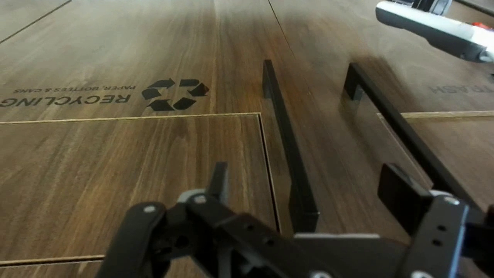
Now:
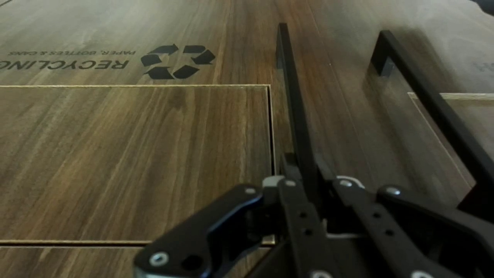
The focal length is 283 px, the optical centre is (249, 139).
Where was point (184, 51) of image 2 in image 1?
[180, 85]
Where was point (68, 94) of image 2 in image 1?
[79, 127]
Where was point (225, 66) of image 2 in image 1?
[219, 97]
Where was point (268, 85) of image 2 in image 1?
[259, 113]
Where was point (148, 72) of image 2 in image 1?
[150, 105]
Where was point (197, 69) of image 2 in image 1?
[194, 101]
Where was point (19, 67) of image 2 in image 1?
[27, 104]
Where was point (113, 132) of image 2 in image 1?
[126, 159]
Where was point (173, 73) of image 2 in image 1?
[173, 105]
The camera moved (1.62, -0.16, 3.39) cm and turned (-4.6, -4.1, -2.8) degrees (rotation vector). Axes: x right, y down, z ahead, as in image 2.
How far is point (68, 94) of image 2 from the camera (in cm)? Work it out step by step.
Same point in image 1: (79, 127)
Lens distortion: small
Without the rotation = (79, 127) rotated by (4.6, 4.1, 2.8) degrees = (106, 97)
Disparity in x = 106 − 68 = 38 px
Pixels from centre = 106 − 249 = -143 px
Depth = (focal length × move right − pixels from centre × move ahead) ÷ disparity = (283 × 1.62 − (-143) × 3.39) ÷ 38 = (458.46 − (-484.77)) ÷ 38 = 943.23 ÷ 38 = 24.8 cm
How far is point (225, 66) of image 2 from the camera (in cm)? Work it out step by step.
Same point in image 1: (219, 97)
Lens distortion: small
Without the rotation = (219, 97) rotated by (4.6, 4.1, 2.8) degrees = (242, 73)
Disparity in x = 242 − 225 = 17 px
Pixels from centre = 242 − 249 = -7 px
Depth = (focal length × move right − pixels from centre × move ahead) ÷ disparity = (283 × 1.62 − (-7) × 3.39) ÷ 17 = (458.46 − (-23.73)) ÷ 17 = 482.19 ÷ 17 = 28.4 cm
